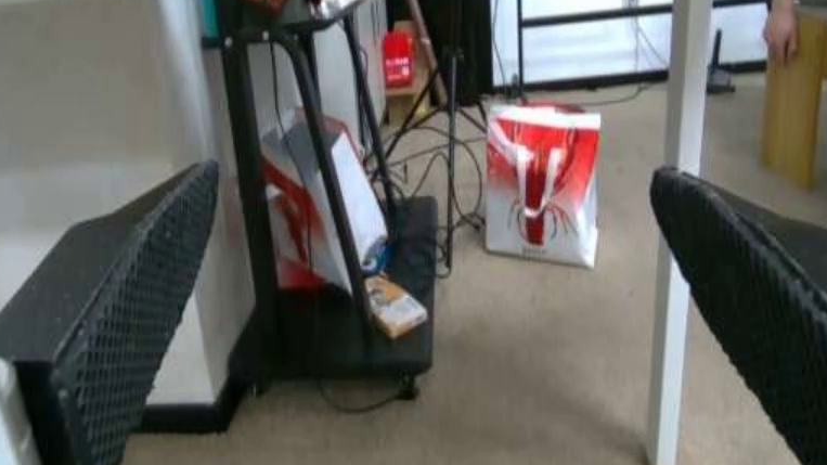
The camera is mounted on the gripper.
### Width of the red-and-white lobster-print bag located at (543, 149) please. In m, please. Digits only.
0.27

